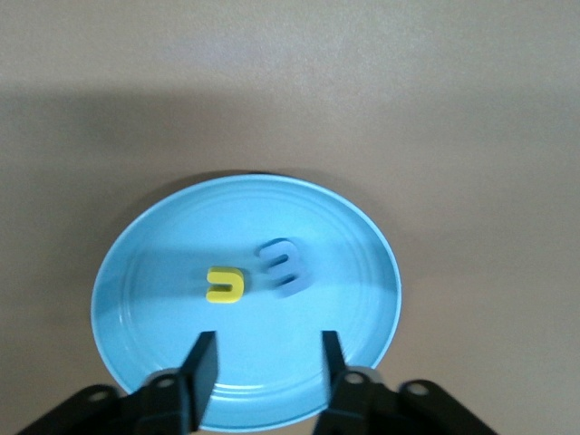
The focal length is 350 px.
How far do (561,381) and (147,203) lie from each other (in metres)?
0.40

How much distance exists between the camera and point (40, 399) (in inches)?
10.07

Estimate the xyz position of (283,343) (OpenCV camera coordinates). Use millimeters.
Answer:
(-7, 93, 260)

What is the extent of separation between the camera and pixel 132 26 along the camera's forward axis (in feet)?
0.59

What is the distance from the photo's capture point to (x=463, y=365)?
11.93 inches

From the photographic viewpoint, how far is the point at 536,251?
0.27m

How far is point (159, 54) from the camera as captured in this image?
0.19 metres

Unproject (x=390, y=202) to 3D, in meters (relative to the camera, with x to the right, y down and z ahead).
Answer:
(0.066, -0.011, 0.237)

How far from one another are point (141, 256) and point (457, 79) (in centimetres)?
22.2

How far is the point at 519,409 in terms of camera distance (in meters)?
0.34

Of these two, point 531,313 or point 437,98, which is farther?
point 531,313

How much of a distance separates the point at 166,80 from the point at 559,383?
16.55 inches

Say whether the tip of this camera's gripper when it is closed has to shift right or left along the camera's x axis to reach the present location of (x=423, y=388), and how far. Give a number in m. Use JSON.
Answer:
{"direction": "right", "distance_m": 0.051}

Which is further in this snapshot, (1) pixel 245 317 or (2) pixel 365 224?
(1) pixel 245 317

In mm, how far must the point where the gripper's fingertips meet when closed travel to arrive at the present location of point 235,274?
73

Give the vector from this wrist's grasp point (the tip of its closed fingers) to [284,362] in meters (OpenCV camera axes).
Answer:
(0.005, 0.050, 0.103)

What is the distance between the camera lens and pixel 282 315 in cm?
25.2

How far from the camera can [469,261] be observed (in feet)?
0.86

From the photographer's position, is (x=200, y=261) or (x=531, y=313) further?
(x=531, y=313)

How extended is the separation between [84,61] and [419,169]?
206 millimetres

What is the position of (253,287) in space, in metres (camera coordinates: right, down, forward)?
(-0.027, 0.047, 0.240)

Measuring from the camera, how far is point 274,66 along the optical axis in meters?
0.20

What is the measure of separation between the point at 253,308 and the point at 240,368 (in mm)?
53

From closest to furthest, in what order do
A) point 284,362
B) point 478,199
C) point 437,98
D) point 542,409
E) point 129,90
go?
point 129,90
point 437,98
point 478,199
point 284,362
point 542,409

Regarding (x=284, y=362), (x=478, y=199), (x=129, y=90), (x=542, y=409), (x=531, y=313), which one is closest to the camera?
(x=129, y=90)

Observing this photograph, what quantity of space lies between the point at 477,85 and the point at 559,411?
337mm

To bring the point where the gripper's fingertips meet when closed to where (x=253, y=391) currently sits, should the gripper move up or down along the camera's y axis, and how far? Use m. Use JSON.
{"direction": "down", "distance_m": 0.073}
